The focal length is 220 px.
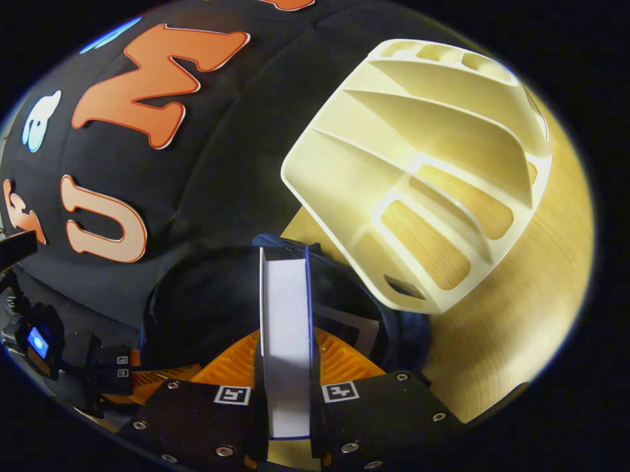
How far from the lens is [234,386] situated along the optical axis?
0.208ft

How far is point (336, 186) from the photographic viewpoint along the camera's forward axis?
30.0 centimetres

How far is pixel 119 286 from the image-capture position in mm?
451

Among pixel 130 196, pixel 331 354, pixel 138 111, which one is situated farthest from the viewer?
pixel 130 196

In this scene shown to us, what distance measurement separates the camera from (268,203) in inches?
20.16

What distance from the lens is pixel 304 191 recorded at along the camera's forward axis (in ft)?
0.849

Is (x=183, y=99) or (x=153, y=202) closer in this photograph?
(x=183, y=99)

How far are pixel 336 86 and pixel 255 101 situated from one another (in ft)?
0.654

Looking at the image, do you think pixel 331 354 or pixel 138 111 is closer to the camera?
pixel 331 354

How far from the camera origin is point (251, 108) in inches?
13.69

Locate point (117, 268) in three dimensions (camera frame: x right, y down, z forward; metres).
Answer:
(-0.597, 0.113, 0.427)

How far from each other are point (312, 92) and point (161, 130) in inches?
13.26

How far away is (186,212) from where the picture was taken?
0.436 meters

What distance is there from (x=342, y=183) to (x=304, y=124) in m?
0.234

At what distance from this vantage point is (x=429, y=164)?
11.30 inches

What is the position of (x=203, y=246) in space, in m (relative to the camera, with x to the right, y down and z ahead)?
(-0.307, 0.031, 0.526)

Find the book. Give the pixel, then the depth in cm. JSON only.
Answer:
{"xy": [286, 328], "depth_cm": 11.2}

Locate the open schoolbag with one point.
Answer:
(197, 301)

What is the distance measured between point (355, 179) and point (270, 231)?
33.6 centimetres
